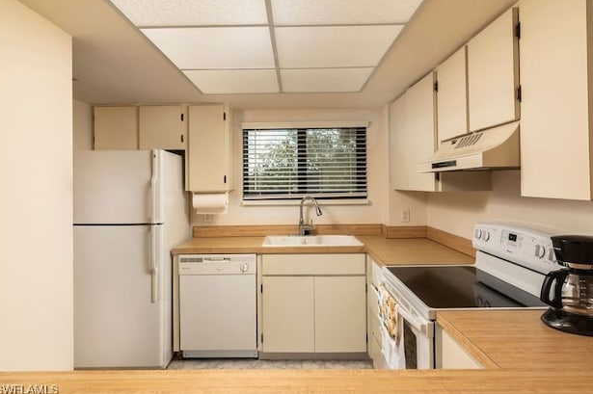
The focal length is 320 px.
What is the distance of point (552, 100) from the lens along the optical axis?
1124 millimetres

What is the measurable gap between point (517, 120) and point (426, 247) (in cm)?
145

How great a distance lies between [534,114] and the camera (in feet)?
3.98

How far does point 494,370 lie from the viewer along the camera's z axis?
2.50ft

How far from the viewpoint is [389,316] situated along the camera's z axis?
5.52 ft

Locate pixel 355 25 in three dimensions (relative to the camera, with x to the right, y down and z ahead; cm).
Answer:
(28, -83, 153)

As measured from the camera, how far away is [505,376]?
0.73m

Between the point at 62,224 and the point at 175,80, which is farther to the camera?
the point at 175,80

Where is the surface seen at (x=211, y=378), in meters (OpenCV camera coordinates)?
(-0.20, 0.42, 0.75)

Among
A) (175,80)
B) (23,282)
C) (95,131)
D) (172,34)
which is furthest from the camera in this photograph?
(95,131)

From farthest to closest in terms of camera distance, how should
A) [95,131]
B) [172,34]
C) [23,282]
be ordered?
[95,131]
[172,34]
[23,282]

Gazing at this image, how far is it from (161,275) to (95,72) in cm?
149

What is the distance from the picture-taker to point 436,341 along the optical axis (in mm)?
1285

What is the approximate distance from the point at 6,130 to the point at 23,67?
0.94 feet

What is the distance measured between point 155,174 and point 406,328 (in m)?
1.95

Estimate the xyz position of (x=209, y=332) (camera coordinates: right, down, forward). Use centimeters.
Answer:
(-70, 109, 257)

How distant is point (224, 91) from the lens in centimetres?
252

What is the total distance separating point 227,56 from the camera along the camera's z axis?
186 centimetres

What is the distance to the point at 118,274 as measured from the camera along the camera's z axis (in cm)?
238

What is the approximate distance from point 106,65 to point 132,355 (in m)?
2.06

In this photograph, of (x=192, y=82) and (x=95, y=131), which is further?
(x=95, y=131)

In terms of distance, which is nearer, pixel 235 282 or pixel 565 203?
pixel 565 203

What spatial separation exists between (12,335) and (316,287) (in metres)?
1.83
